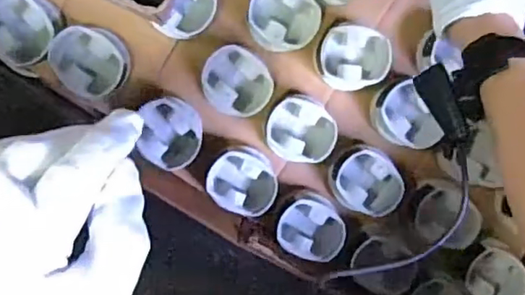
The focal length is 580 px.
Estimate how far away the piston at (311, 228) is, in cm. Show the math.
Opposite edges: (275, 229), (347, 229)
True span ≈ 8.2 cm
Apparent span = 347 - 275 = 72 px
Depth = focal length * true span / apparent span = 580 * 8.2 / 72 = 66.1 cm
